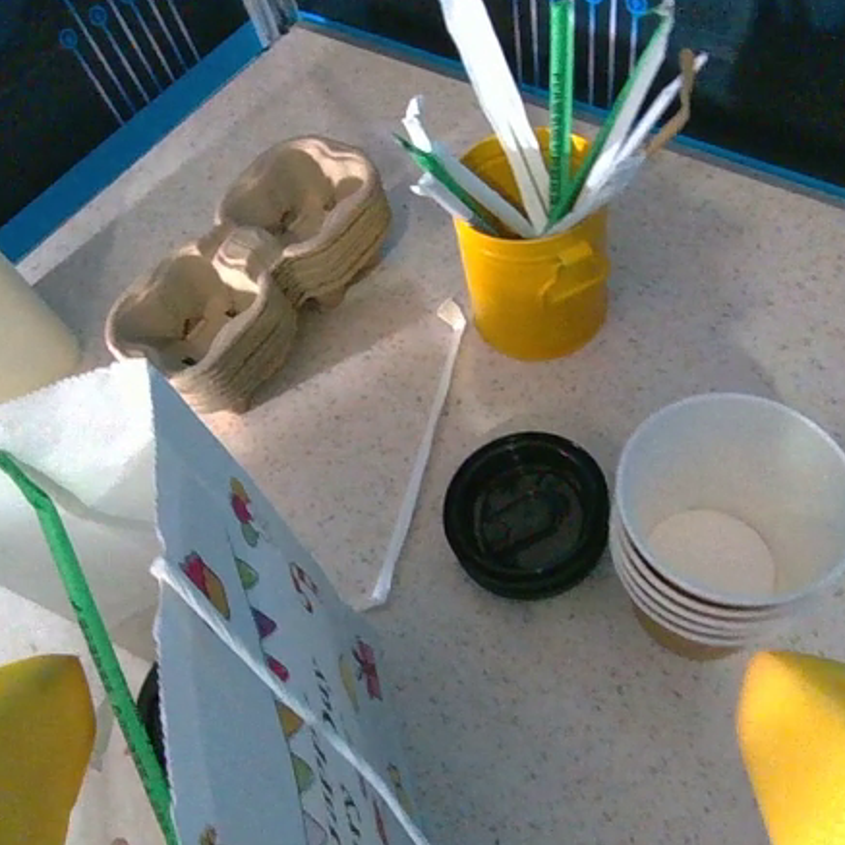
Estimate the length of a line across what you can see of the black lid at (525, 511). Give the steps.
Real size ≈ 9.2 cm
Opposite edges: (525, 434), (525, 598)
Apparent size = 598 − 434 = 164 px
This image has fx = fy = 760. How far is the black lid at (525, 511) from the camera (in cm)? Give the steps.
Depth = focal length × real size / apparent size = 760 × 9.2 / 164 = 42.6 cm
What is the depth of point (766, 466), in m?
0.322
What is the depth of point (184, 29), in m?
0.780
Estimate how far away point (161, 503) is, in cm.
19.0
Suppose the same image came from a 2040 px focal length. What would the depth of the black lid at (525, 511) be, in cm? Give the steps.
Depth = focal length × real size / apparent size = 2040 × 9.2 / 164 = 114.4 cm
